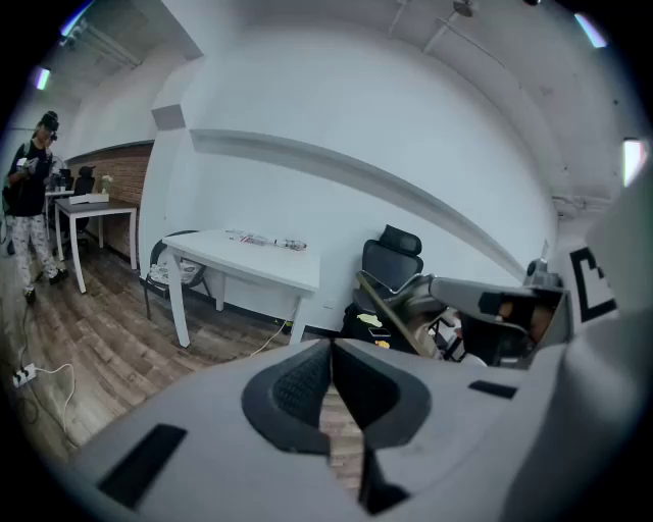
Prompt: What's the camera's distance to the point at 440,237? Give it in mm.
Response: 1226 mm

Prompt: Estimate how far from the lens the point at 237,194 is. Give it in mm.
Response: 1043 mm

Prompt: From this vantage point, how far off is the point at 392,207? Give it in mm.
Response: 1138 mm

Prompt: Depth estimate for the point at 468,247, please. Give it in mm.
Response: 1274 mm

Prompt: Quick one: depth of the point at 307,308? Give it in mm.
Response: 692 mm

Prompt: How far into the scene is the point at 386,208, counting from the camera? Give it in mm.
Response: 1139 mm

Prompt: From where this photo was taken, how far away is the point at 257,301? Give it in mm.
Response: 1289 mm

